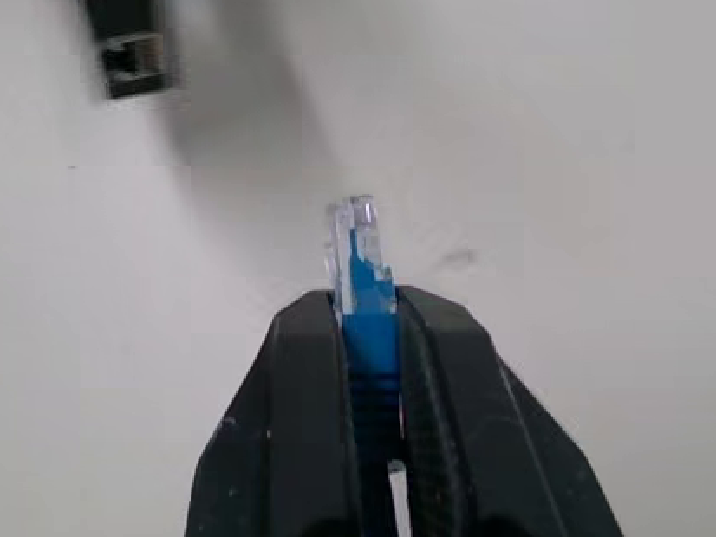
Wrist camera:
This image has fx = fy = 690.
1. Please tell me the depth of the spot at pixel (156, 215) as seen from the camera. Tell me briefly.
Depth: 17.0 cm.
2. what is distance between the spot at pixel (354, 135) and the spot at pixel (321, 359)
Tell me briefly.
About 11.0 cm.
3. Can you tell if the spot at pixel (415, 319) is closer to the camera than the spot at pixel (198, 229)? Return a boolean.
True
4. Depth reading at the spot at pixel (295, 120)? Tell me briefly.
I'd say 18.0 cm.
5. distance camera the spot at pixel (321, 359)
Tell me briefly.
The spot at pixel (321, 359) sits about 7.5 cm away.
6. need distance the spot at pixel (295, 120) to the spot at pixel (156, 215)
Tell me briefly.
Somewhere around 4.4 cm.
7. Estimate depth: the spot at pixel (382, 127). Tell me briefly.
Maybe 17.6 cm.
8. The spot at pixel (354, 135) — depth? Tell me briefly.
It's 17.6 cm away.
